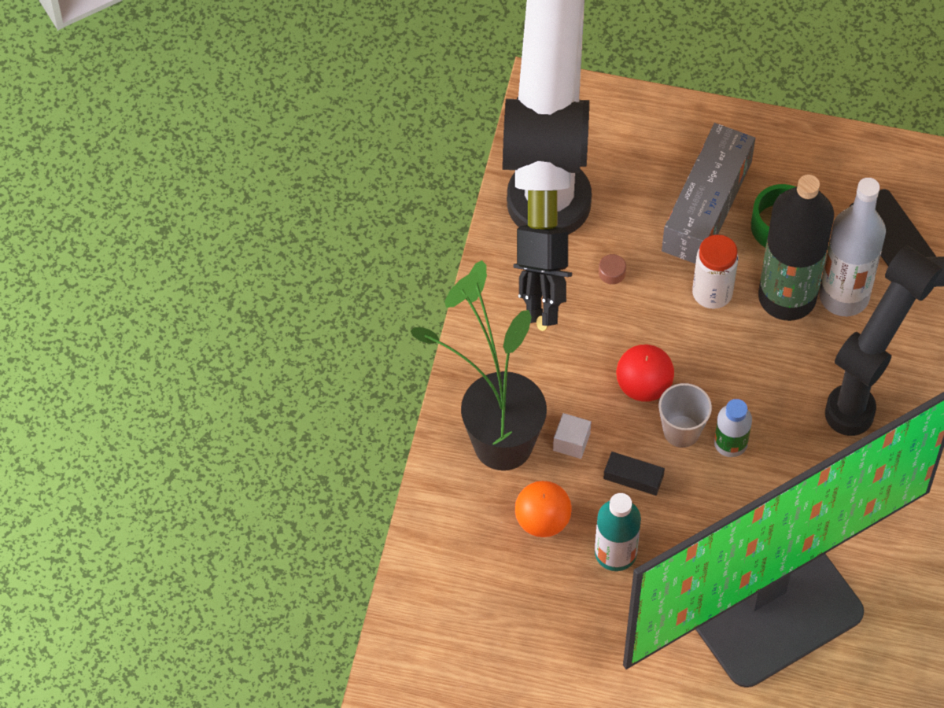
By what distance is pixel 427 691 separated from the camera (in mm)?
3909

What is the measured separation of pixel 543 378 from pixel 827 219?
48.4cm

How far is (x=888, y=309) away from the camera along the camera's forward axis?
154.04 inches

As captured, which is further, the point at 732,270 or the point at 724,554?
the point at 732,270

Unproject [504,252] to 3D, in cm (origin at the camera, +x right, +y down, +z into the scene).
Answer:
(4.9, -15.3, 425.1)

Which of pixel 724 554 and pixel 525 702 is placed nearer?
pixel 724 554

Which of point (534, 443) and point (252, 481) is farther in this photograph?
point (252, 481)

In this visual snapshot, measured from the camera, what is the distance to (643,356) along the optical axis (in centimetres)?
407.6

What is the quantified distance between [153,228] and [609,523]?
1477mm

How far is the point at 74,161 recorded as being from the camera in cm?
514.2

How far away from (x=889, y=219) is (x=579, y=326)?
1.657ft

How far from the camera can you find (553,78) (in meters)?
3.816

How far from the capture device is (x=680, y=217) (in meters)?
4.196

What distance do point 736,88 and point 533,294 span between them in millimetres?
1424

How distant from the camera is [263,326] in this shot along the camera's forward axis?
16.322ft

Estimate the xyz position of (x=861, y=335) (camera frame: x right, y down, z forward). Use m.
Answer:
(0.545, -0.026, 3.947)

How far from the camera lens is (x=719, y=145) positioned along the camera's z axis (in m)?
4.257

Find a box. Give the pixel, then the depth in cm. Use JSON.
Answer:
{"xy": [633, 473], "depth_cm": 404.1}
